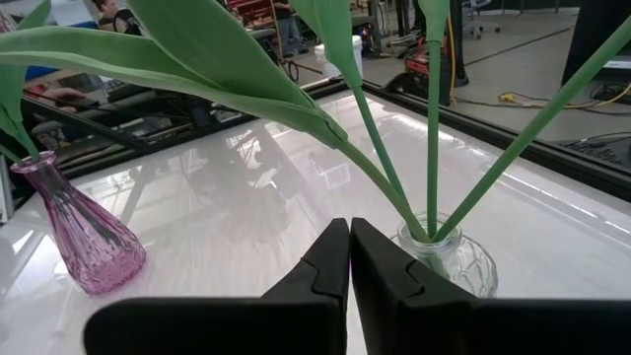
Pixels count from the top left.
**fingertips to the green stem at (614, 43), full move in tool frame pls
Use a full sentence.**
Using the gripper's own axes, the move from the fingertips to the green stem at (614, 43) is 8.3 cm right, 6.1 cm up and 1.3 cm forward.

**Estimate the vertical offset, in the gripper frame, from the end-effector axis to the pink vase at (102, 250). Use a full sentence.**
In the gripper's own frame, the vertical correction needed to align with the pink vase at (102, 250) is 12.4 cm down.

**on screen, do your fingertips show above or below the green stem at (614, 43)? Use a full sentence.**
The fingertips appear below the green stem at (614, 43) in the photo.

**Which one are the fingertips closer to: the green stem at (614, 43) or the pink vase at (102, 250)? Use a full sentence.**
Weighing the green stem at (614, 43) against the pink vase at (102, 250), the one closer to the hand is the green stem.

